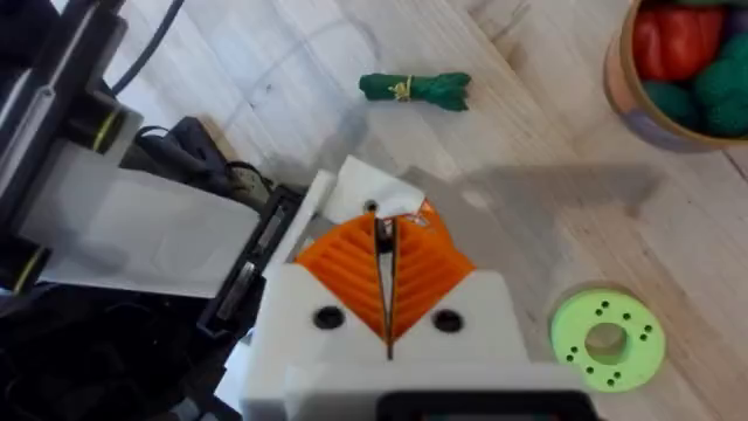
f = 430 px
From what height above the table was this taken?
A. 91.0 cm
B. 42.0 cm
B. 42.0 cm

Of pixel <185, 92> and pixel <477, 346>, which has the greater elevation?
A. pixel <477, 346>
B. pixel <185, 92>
A. pixel <477, 346>

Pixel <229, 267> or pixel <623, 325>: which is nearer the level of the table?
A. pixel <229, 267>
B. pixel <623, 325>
B. pixel <623, 325>

